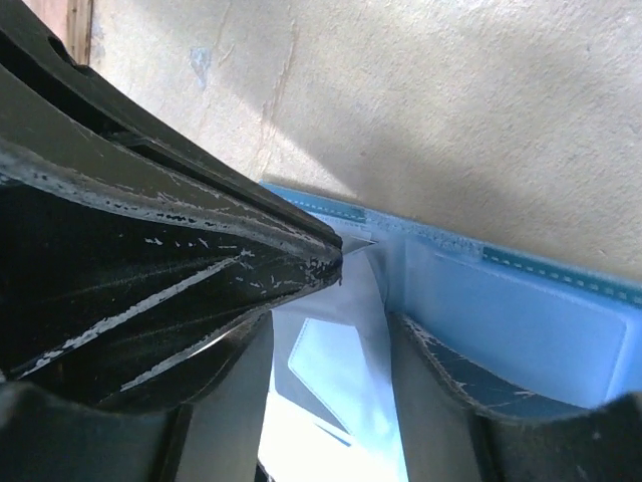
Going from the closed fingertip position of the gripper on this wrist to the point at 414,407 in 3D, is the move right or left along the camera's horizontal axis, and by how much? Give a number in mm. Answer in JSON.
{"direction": "right", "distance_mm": 19}

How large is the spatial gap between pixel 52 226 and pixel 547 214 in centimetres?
10.9

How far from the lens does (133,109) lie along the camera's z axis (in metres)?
0.09

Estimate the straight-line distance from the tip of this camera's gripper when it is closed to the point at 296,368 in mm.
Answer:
45

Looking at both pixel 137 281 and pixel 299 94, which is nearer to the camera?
pixel 137 281

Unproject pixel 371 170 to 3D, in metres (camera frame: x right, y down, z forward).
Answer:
(0.017, -0.023, 0.144)

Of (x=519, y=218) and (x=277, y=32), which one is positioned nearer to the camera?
(x=519, y=218)

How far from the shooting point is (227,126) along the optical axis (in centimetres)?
19.3

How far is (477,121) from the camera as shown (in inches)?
4.54

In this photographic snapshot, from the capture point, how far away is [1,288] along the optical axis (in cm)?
8.1

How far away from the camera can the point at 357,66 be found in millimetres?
137

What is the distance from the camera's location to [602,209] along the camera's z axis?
100 mm

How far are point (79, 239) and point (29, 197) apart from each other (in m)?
0.01

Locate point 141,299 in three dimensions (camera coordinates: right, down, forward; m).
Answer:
(-0.037, 0.012, 0.092)

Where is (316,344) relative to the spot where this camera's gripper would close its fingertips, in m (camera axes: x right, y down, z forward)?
(-0.005, 0.012, 0.022)

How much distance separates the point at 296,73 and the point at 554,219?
99 millimetres

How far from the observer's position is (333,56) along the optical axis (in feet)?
0.47

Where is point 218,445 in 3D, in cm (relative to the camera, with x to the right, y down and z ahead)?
(-1.9, 3.7, 7.9)

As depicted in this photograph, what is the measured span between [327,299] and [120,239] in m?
0.09

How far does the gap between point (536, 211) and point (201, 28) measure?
0.16m

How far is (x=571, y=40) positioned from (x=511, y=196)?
0.04 meters

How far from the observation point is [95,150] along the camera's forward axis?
0.07 metres

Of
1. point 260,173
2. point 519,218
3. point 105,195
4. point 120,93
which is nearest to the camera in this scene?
point 105,195

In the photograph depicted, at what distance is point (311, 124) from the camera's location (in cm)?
15.8

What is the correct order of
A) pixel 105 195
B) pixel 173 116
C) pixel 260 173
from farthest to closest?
pixel 173 116 > pixel 260 173 > pixel 105 195

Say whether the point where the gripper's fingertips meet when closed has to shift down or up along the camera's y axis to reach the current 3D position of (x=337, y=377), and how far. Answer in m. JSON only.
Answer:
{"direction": "down", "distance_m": 0.025}

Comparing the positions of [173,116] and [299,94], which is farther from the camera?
[173,116]
